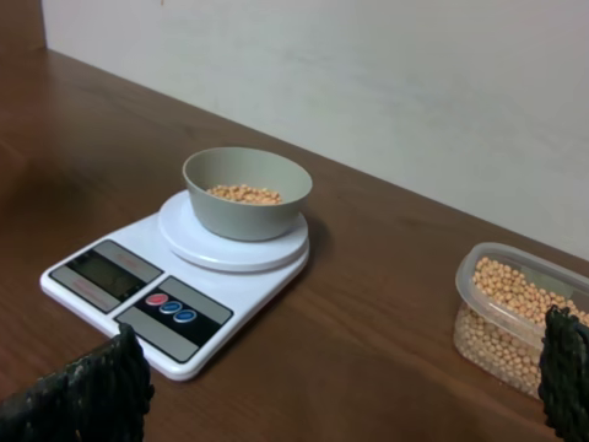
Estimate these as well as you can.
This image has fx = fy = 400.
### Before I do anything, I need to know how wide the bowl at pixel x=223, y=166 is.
It measures about 11.2 cm.

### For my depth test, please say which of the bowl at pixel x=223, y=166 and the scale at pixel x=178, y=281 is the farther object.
I think the bowl.

